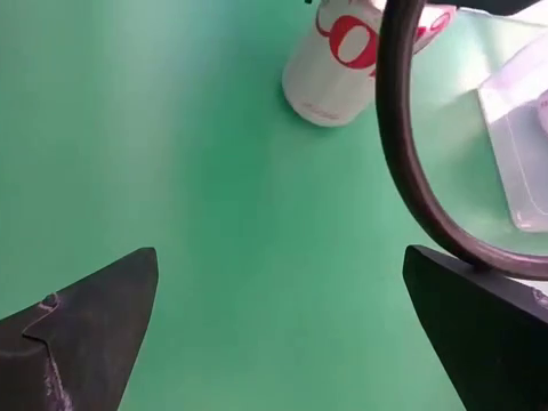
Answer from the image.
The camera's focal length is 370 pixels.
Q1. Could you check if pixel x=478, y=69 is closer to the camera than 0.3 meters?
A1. No.

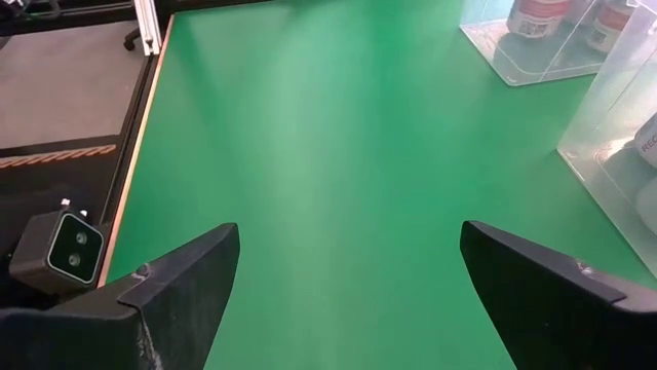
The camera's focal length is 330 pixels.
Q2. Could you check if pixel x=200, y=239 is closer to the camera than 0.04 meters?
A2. No.

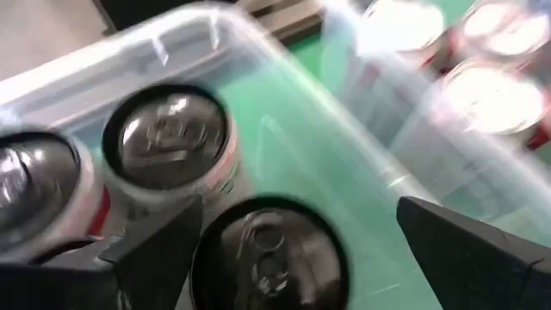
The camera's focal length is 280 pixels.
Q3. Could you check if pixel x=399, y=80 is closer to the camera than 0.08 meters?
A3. No.

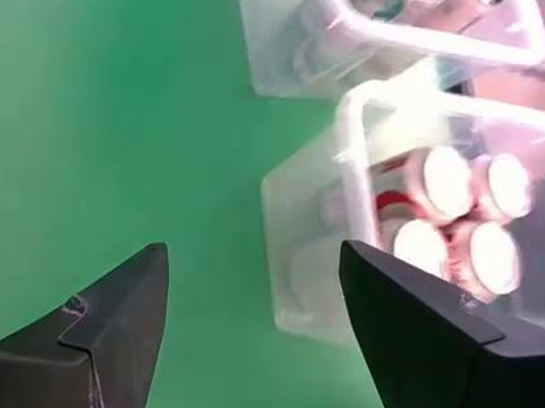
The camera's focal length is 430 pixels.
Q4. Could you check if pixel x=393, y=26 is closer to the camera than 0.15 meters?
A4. No.

